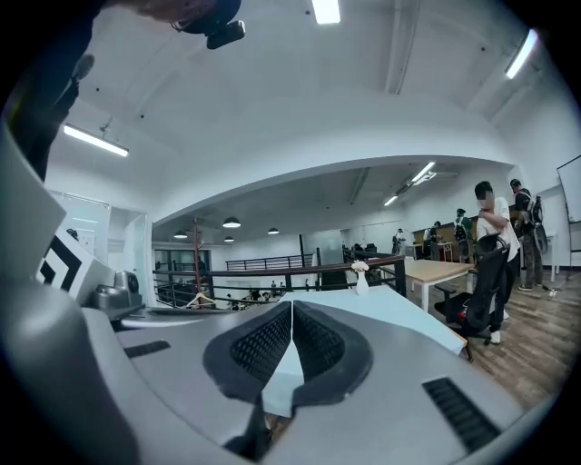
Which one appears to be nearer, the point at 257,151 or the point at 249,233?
the point at 257,151

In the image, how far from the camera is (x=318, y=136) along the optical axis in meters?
1.595

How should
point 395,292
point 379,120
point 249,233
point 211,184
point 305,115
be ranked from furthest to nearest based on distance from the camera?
point 249,233 > point 211,184 > point 305,115 > point 379,120 > point 395,292

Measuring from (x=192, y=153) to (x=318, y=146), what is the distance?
2.599 meters

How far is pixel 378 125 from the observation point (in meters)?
1.390

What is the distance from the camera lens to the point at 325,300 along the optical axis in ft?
3.471

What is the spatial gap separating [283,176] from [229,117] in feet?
6.089

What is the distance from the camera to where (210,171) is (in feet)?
6.743

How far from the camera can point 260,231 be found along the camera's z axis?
24.088 feet

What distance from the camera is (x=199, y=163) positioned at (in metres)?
2.179

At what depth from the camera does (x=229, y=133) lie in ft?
6.630

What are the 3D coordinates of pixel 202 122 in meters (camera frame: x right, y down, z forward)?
(-1.734, -2.160, 1.930)

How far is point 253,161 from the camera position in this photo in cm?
180.8

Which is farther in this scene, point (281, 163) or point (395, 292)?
point (281, 163)

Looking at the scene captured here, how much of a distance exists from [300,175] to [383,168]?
3587 mm

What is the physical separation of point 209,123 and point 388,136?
306.6 centimetres

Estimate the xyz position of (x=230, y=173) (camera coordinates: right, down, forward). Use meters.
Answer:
(-0.957, -0.918, 1.903)
